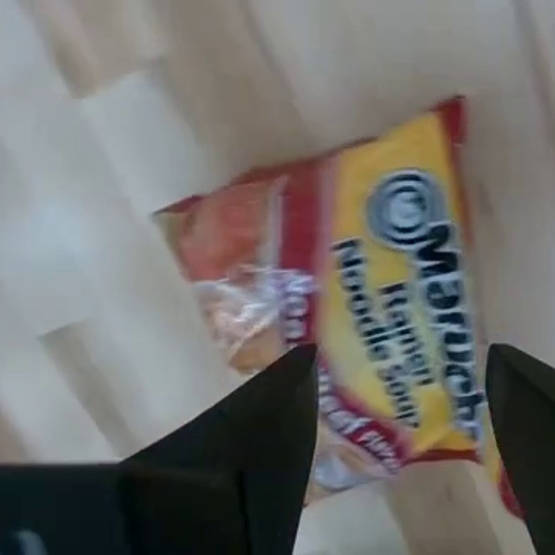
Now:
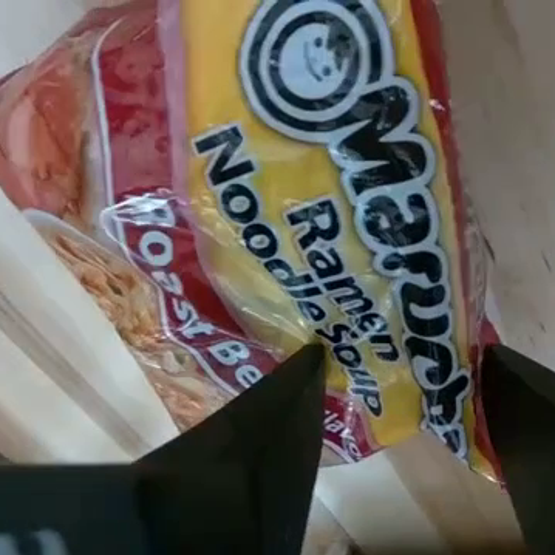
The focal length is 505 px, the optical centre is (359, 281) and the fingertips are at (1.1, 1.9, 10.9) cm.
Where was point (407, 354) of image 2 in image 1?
[442, 378]
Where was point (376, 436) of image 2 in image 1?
[414, 444]
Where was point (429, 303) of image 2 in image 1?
[459, 342]
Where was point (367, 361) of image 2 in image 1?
[410, 389]
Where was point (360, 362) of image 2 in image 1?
[406, 391]
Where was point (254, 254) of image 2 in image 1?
[354, 312]
